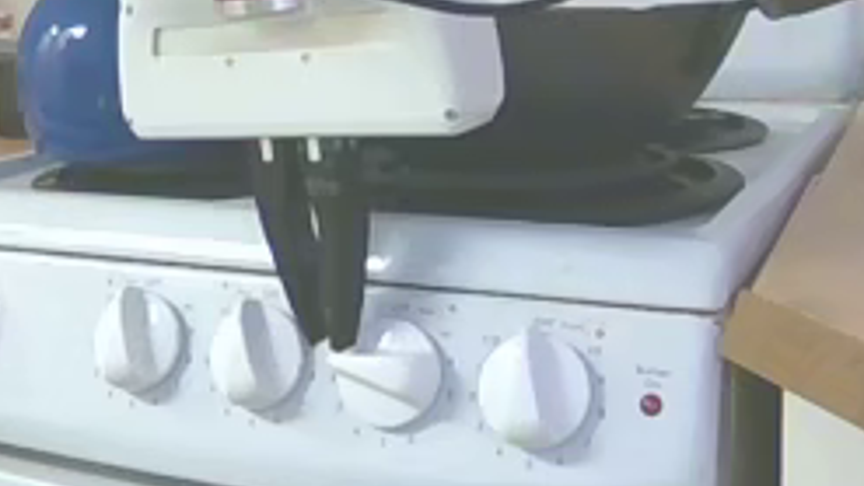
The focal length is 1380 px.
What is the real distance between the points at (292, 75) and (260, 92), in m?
0.02
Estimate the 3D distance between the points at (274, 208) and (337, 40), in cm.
9.4
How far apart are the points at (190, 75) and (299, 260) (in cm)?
10.0
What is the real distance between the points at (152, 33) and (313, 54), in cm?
9.8
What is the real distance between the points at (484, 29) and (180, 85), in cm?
15.7
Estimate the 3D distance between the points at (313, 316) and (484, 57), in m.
0.15
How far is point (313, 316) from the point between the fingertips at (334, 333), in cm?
1.5
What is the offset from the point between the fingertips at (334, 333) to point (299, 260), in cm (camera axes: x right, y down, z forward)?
-1.6, -3.5, -0.9
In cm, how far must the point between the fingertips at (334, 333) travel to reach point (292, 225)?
5.6
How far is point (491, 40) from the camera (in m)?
0.57
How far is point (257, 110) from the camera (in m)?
0.62
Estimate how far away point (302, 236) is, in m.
0.63
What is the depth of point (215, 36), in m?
0.63
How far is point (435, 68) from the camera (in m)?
0.55
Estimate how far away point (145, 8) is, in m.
0.66
